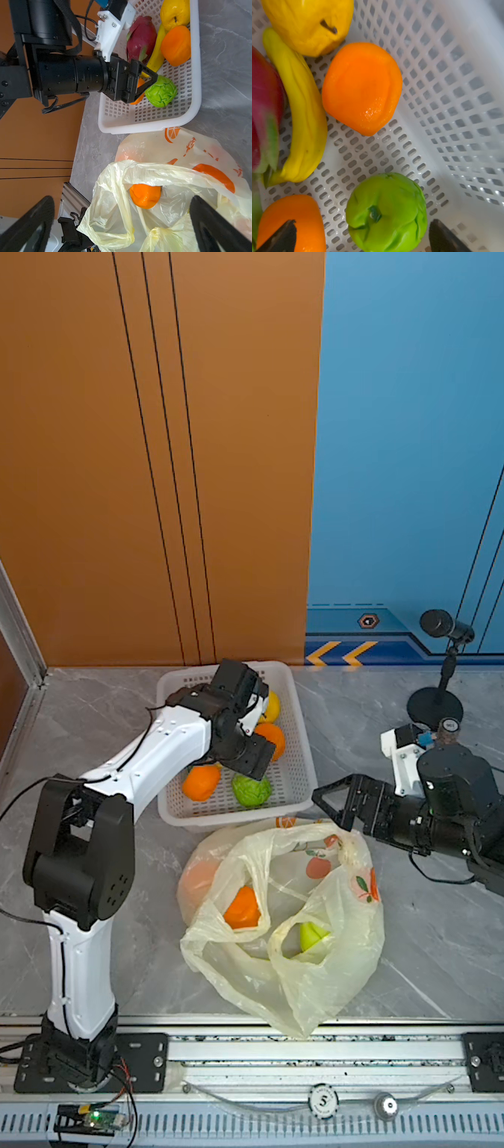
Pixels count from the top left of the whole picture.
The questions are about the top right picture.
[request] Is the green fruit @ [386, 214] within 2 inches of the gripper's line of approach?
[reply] Yes.
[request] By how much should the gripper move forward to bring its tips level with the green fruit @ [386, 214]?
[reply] The green fruit @ [386, 214] is 3.0 centimetres ahead.
